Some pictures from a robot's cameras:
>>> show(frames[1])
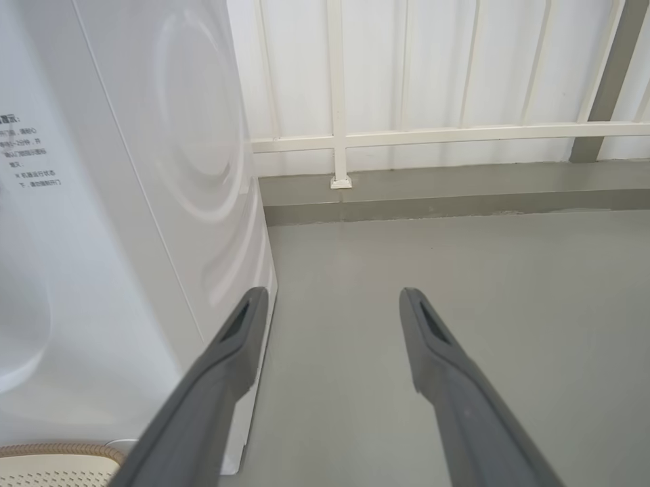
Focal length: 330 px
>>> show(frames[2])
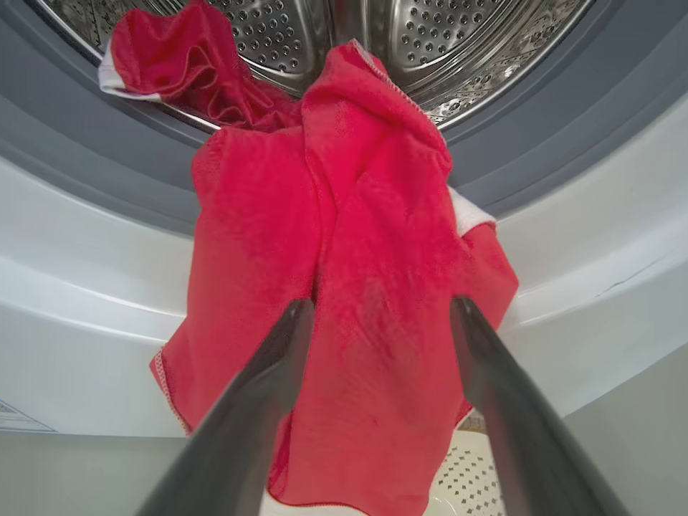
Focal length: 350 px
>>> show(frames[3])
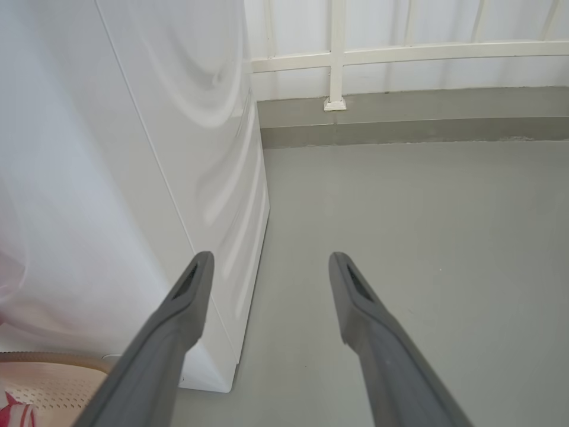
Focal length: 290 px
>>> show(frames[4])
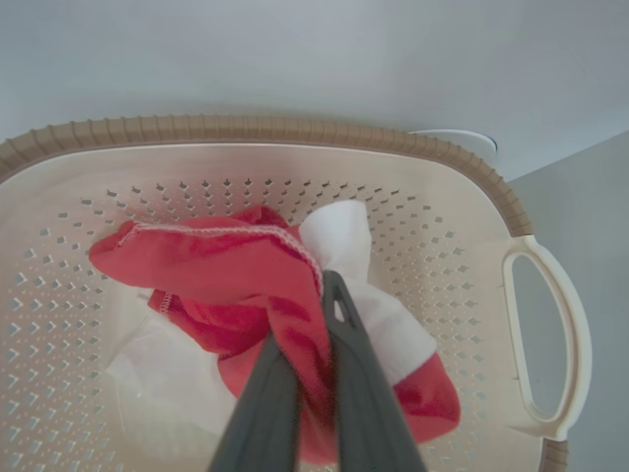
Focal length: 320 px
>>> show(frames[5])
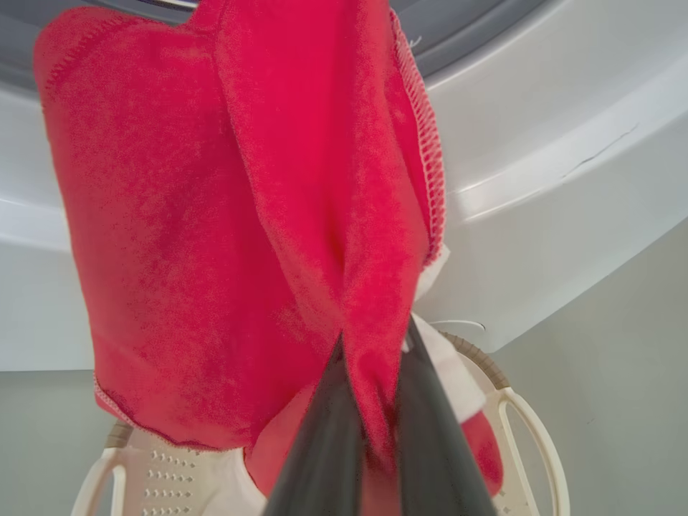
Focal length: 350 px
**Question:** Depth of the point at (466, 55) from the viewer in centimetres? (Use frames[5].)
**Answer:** 11.8

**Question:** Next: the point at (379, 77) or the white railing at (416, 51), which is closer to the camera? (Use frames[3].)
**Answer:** white railing at (416, 51)

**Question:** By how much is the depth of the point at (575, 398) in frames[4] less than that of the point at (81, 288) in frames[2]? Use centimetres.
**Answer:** 5.7

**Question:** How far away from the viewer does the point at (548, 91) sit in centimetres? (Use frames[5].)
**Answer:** 12.9

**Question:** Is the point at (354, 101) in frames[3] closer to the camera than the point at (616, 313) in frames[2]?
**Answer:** No

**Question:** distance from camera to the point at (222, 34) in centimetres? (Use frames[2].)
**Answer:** 20.8

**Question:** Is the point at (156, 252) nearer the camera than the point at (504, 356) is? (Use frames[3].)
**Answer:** Yes

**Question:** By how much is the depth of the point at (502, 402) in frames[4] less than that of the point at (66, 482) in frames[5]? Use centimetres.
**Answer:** 14.7

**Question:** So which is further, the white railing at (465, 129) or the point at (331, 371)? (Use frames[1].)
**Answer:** white railing at (465, 129)

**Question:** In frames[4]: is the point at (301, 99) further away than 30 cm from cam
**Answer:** No

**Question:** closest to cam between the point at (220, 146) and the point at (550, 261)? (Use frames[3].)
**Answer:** point at (220, 146)

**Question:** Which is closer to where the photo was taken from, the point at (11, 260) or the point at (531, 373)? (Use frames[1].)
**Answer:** point at (11, 260)

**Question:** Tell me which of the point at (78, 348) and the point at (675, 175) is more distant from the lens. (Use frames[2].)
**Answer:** point at (78, 348)

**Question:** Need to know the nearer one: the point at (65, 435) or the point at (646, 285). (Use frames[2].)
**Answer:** point at (646, 285)

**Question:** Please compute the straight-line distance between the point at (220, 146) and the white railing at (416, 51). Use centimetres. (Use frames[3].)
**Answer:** 78.8

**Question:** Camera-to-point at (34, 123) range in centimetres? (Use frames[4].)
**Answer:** 14.0

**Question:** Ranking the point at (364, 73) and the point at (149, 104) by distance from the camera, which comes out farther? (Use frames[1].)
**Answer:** point at (364, 73)

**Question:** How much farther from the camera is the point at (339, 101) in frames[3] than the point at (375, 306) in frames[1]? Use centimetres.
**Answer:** 18.8

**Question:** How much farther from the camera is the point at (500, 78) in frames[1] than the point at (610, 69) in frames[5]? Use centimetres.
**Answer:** 89.5

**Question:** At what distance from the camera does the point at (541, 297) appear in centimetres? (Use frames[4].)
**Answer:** 38.1

